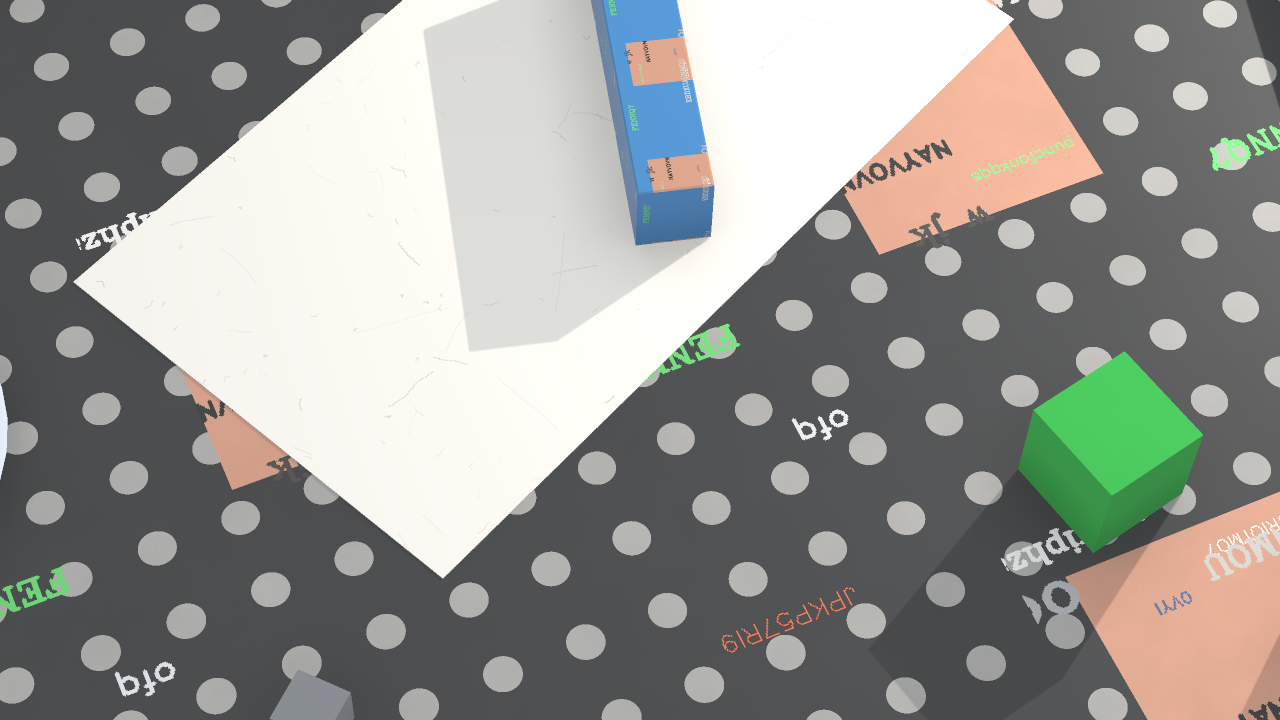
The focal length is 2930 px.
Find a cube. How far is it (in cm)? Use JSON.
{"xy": [1109, 451], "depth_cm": 134.5}
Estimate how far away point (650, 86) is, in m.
1.46
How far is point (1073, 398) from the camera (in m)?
1.36
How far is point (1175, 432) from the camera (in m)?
1.35
